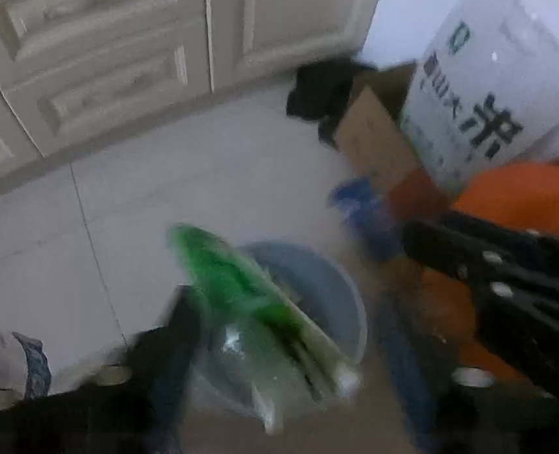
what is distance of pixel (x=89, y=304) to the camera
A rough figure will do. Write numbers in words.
Twenty-seven inches.
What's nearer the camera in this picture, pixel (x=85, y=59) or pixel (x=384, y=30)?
Pixel (x=85, y=59).
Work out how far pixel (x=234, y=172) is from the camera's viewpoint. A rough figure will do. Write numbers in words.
Thirty-two inches.
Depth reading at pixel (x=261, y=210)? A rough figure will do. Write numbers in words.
Thirty-one inches.
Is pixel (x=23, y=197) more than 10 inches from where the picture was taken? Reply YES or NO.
YES.
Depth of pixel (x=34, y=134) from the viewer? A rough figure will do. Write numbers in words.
Twenty-two inches.
